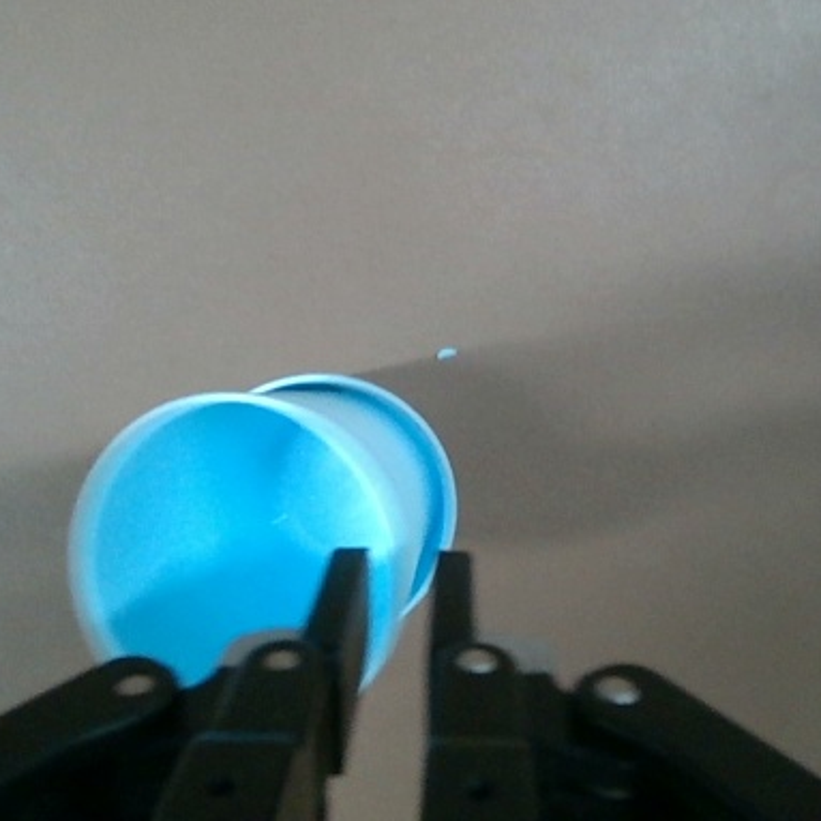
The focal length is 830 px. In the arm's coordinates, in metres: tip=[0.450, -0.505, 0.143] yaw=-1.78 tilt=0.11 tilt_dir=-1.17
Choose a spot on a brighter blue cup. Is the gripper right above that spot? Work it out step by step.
Brighter blue cup: pixel (215, 511)
Spot straight below the gripper: (397, 586)
Gap right in the image ≈ -0.049 m
Gap up in the image ≈ 0.008 m
Image right, in the arm's axes = (cos(yaw), sin(yaw)) = (cos(-1.78), sin(-1.78)) = (-0.208, -0.978)
Image up, in the arm's axes = (-sin(yaw), cos(yaw)) = (0.978, -0.208)
Move = gap right × image right + gap up × image up = -0.049 × (-0.208, -0.978) + 0.008 × (0.978, -0.208) = (0.018, 0.046) m
Goal = tip + move = (0.450, -0.505) + (0.018, 0.046) = (0.468, -0.459) m
Length of the move = √(0.018² + 0.046²) = 0.049 m
Lined up (within 0.02 m)? 0.049 ≥ 0.02, so no
